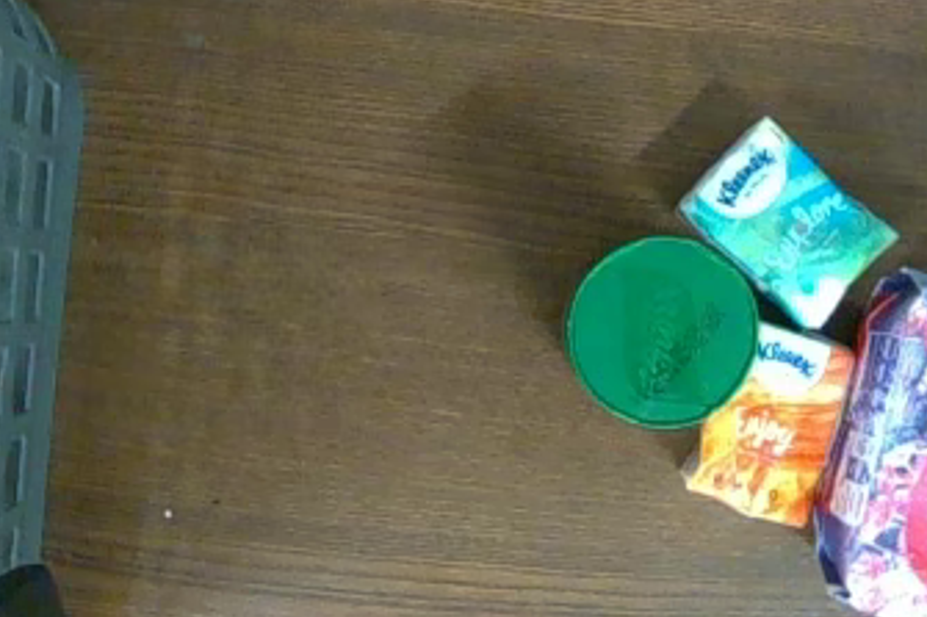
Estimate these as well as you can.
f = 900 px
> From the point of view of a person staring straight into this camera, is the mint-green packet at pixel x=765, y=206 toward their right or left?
Left
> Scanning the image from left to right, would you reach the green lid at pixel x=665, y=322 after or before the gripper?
After
